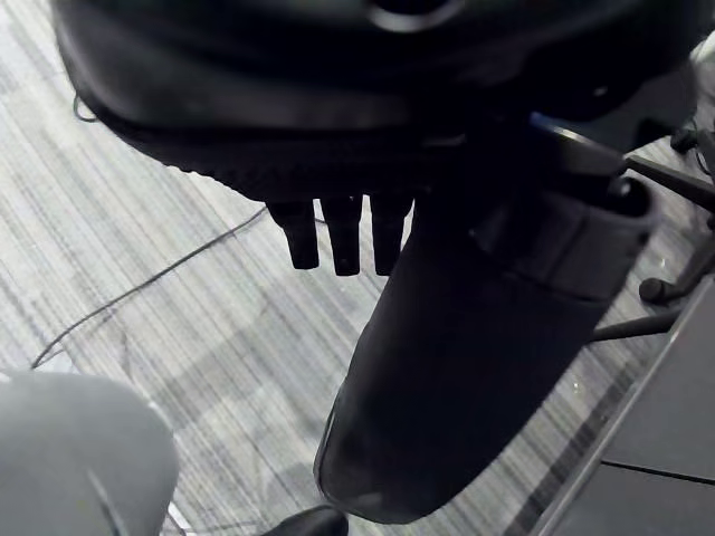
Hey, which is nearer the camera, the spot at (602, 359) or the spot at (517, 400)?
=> The spot at (517, 400).
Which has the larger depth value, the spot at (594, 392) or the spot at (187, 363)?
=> The spot at (594, 392).
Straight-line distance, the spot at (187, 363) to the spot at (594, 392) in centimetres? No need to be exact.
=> ~78 centimetres.
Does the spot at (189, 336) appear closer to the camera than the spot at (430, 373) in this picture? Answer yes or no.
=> No.
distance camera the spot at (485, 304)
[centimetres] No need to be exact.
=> ~5 centimetres.
